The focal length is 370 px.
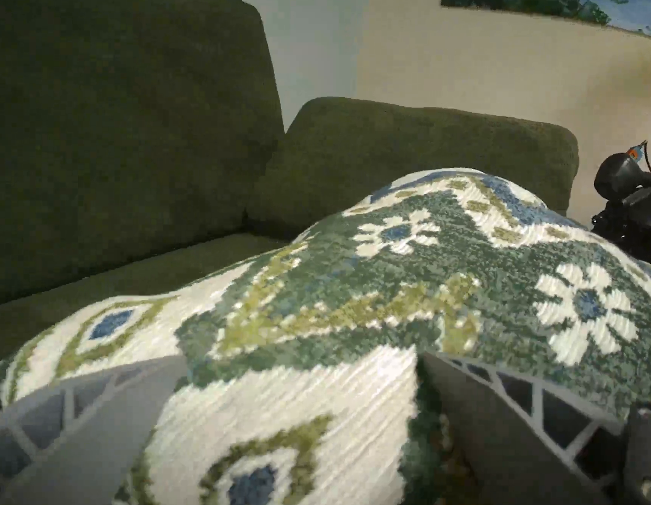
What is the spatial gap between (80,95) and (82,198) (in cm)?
13.5

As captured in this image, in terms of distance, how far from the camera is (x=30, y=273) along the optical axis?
40.0 cm

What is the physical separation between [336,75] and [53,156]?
1.352 metres

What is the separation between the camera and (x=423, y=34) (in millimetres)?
1440

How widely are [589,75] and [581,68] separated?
3.8 centimetres

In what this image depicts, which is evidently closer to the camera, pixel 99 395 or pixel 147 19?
pixel 99 395

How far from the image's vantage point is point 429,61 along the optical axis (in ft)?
4.795

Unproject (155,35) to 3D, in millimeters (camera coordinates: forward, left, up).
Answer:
(519, 257, 336)

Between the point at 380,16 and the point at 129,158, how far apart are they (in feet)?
4.736

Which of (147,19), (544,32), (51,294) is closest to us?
(51,294)

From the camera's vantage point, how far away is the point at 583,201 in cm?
125.7

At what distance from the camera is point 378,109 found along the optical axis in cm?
59.9

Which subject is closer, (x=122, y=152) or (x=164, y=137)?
(x=122, y=152)

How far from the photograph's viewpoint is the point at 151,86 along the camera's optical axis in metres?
0.508

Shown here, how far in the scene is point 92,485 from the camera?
0.065m

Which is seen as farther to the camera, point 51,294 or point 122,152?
point 122,152

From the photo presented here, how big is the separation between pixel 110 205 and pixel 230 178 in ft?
0.702

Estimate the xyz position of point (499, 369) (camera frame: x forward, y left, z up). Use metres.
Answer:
(0.091, -0.044, -0.029)

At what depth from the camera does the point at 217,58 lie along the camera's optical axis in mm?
610

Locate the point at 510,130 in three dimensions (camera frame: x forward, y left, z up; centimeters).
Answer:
(50.9, -26.2, 17.1)

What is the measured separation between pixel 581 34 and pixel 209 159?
132.4 centimetres

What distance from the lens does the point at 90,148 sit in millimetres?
442

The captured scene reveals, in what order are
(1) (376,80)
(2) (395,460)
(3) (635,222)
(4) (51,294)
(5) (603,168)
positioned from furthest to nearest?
(1) (376,80) → (4) (51,294) → (5) (603,168) → (3) (635,222) → (2) (395,460)
